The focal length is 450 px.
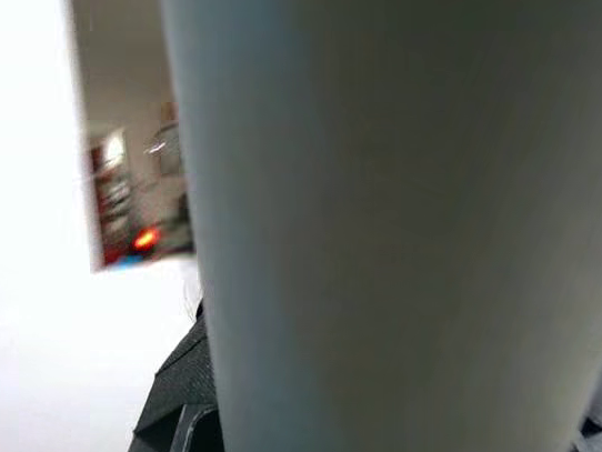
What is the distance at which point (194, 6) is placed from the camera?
46 mm

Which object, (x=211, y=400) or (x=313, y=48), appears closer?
(x=313, y=48)

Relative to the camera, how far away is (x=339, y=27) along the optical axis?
4.0cm

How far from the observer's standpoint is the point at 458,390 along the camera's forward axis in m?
0.05

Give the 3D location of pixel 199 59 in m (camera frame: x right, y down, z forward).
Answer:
(-0.010, -0.017, 0.046)

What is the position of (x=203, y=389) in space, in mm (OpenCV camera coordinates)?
(-15, 25, 68)

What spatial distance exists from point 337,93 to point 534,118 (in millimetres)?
18

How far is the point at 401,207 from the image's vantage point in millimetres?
44

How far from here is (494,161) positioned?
4.2 centimetres

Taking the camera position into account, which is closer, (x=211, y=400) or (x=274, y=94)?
(x=274, y=94)

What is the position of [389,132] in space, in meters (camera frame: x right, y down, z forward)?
(0.008, -0.008, 0.040)

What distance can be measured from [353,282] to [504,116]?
0.02 metres

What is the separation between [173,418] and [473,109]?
58mm

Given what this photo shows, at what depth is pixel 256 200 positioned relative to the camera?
4.8cm

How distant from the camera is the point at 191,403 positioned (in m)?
0.07

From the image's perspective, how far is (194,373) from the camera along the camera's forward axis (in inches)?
2.83

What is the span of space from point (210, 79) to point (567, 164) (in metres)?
0.04

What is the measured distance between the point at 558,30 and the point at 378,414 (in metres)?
0.04

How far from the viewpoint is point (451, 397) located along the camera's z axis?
51mm

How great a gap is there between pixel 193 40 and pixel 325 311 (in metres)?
0.03

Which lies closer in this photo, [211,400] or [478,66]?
[478,66]
